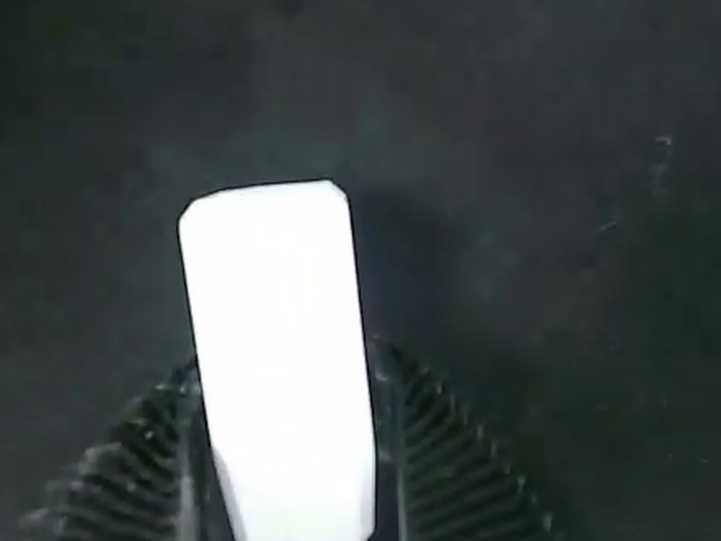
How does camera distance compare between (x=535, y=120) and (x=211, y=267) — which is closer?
(x=211, y=267)

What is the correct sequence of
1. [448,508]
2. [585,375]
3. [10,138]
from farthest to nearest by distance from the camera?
[585,375]
[10,138]
[448,508]

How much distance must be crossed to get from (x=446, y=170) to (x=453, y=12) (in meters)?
0.027

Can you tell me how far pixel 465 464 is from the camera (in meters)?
0.100

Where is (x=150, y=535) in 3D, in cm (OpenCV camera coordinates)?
(-2.5, 3.1, 8.8)

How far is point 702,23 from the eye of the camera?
0.139 m

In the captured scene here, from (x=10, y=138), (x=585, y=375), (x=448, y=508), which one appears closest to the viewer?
(x=448, y=508)

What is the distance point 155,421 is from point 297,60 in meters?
0.065

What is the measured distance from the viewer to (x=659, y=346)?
0.479ft

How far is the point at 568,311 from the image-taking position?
14.2 centimetres

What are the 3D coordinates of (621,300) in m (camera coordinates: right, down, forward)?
(0.050, 0.006, 0.144)

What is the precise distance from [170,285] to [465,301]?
0.176ft

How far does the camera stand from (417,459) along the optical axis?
10.1cm

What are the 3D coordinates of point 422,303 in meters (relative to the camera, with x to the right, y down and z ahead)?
(0.011, 0.006, 0.138)

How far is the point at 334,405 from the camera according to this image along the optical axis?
0.108 meters

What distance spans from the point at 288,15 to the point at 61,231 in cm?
5.3

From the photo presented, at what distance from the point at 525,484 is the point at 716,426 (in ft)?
0.244

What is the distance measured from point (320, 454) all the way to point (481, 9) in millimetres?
81

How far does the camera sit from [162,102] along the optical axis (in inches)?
4.97

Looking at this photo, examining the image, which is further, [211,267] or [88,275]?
[88,275]

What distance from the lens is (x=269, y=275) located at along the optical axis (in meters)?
0.104

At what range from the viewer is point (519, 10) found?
133 millimetres

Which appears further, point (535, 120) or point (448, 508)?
point (535, 120)
